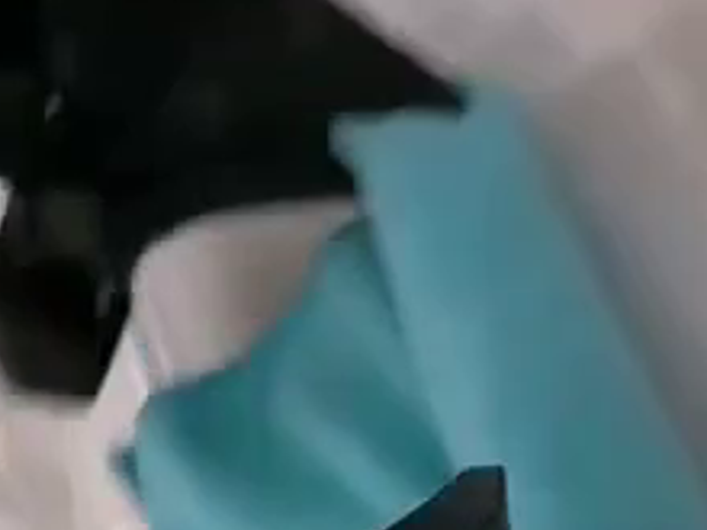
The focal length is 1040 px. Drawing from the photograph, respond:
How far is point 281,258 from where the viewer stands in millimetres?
320

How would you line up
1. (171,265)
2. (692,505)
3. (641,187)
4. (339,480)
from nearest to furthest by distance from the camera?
(692,505), (641,187), (339,480), (171,265)

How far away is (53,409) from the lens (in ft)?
1.375

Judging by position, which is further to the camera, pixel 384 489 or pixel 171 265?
pixel 171 265

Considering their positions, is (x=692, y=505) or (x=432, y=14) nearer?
(x=692, y=505)

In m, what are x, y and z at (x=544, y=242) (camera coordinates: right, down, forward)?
(0.040, -0.005, 0.220)

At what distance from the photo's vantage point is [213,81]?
0.768ft

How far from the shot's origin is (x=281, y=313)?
31.2 centimetres

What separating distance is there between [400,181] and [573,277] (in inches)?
1.82

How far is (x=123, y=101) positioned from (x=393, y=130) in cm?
5.6

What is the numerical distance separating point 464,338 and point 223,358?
0.134 metres

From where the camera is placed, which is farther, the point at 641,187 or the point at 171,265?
the point at 171,265

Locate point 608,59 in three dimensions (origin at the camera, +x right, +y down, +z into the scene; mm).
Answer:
(57, -47, 232)

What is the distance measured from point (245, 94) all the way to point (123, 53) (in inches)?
0.96

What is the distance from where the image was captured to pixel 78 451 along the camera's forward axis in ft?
1.310

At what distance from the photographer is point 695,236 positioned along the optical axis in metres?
0.204

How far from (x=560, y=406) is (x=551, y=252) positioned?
3.5 centimetres

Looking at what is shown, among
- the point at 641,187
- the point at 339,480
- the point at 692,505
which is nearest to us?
the point at 692,505

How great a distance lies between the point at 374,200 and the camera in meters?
0.244

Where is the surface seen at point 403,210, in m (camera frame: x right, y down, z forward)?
(0.012, -0.012, 0.236)

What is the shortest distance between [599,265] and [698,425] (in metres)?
0.045

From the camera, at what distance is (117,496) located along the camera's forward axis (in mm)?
374

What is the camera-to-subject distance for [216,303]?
0.344 m
